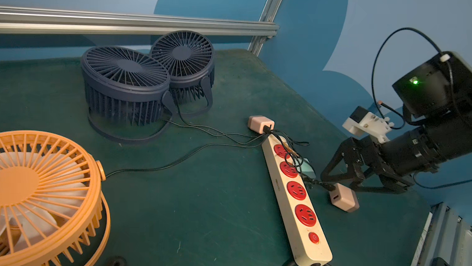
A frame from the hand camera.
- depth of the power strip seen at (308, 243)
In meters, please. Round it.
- Roughly 0.30 m.
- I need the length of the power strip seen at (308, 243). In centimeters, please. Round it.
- Roughly 21 cm.
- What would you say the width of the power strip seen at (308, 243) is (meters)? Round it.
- Roughly 0.05 m.
